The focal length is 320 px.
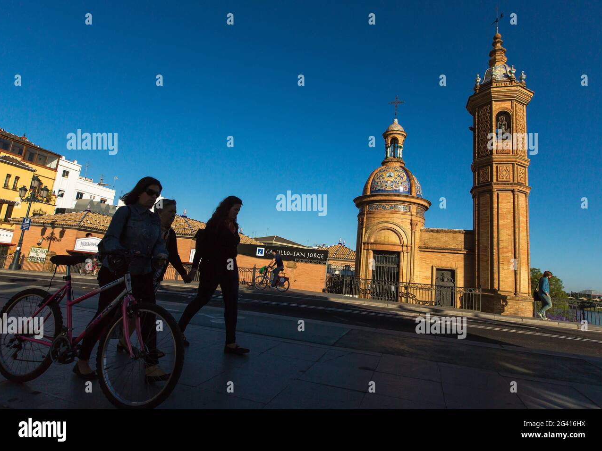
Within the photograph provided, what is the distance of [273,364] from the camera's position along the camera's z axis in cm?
365

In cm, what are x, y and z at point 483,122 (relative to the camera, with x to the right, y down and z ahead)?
(1210, -679, 2104)

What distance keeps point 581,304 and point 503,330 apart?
10.2 meters

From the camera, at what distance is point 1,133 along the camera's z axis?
39400 mm

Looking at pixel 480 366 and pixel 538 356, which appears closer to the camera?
pixel 480 366

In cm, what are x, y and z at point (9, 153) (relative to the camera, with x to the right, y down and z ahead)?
(-3704, -912, 4046)

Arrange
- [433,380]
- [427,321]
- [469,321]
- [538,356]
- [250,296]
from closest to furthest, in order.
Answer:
1. [433,380]
2. [538,356]
3. [427,321]
4. [469,321]
5. [250,296]

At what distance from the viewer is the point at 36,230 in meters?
27.4

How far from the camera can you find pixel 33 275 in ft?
54.3

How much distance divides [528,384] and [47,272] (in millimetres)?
26210

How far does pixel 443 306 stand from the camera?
733 inches

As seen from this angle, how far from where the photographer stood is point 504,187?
19146mm

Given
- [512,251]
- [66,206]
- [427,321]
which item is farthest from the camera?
[66,206]

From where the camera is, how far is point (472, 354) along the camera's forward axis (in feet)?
16.2

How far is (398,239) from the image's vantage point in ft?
67.2

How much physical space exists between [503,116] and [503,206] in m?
6.21

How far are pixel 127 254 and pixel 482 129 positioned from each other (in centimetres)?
2364

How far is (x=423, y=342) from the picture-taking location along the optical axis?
223 inches

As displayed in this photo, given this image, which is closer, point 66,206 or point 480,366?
point 480,366

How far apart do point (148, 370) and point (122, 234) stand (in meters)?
1.29

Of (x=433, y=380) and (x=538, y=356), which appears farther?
(x=538, y=356)
